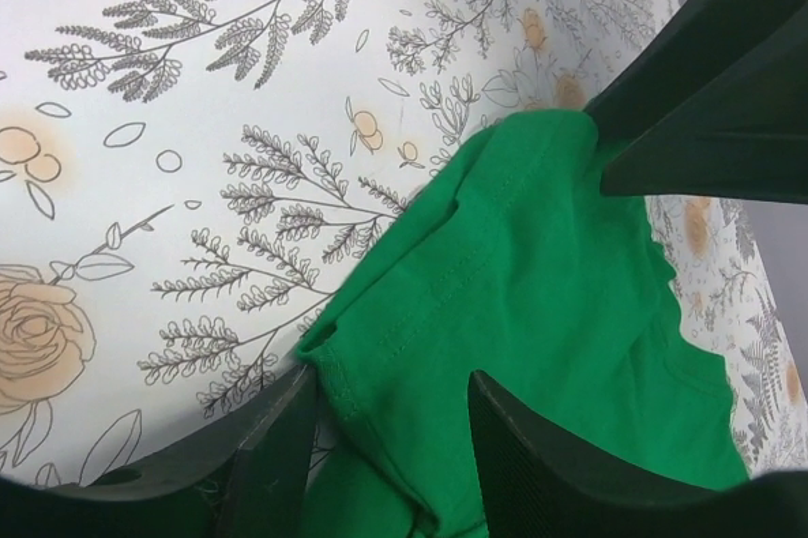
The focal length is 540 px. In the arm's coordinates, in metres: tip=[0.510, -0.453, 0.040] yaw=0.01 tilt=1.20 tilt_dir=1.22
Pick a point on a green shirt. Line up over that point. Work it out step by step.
Green shirt: pixel (526, 277)
Going straight down, the gripper lands at: (367, 381)
Gap right in the picture ≈ 0.070 m
Gap up in the picture ≈ 0.042 m
Picture right, in the arm's axes = (cos(yaw), sin(yaw)) = (cos(0.01), sin(0.01)) = (1.000, 0.010)
Picture up, in the arm's axes = (-sin(yaw), cos(yaw)) = (-0.010, 1.000)
Move = gap right × picture right + gap up × picture up = 0.070 × (1.000, 0.010) + 0.042 × (-0.010, 1.000) = (0.070, 0.043) m
Goal = tip + move = (0.510, -0.453) + (0.070, 0.043) = (0.580, -0.410) m
Length of the move = √(0.070² + 0.043²) = 0.082 m
Lined up before the move (within 0.02 m)? 0.082 ≥ 0.02, so no
